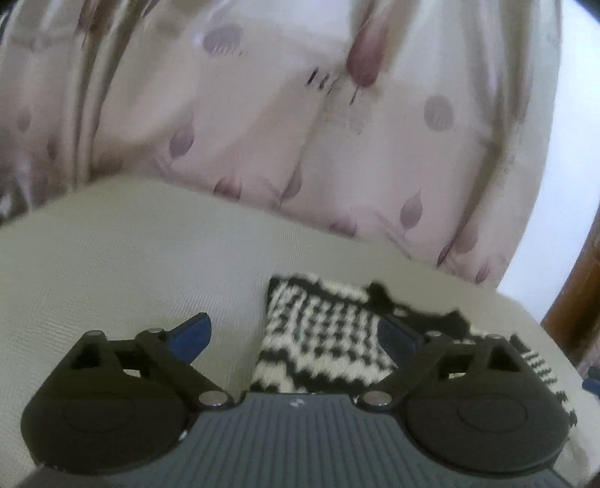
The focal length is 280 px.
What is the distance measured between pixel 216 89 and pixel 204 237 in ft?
1.013

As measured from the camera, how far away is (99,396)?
0.049 m

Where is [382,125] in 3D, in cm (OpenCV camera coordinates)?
(16.8, -24.5, 49.0)

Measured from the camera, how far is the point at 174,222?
0.403 metres

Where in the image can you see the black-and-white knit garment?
(323, 338)

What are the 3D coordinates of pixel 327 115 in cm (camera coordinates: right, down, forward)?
(5.6, -24.1, 45.9)

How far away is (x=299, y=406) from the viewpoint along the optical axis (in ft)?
0.190

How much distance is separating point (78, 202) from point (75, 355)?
1.368 ft

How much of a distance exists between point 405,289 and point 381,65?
41.3 centimetres

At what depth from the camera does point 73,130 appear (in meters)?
0.406

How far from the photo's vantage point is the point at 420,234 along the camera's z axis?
60.8cm

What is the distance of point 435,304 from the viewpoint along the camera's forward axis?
448 millimetres

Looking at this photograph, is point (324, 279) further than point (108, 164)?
No

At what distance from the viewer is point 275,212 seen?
57.3 centimetres

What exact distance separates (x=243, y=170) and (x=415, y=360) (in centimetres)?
52.8

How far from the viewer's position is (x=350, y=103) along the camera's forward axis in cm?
43.9

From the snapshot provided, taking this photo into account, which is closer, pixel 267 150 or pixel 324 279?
pixel 324 279

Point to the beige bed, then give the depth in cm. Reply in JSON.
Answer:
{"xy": [131, 263], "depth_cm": 28.5}

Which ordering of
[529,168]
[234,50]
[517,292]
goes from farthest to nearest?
[517,292] > [529,168] > [234,50]
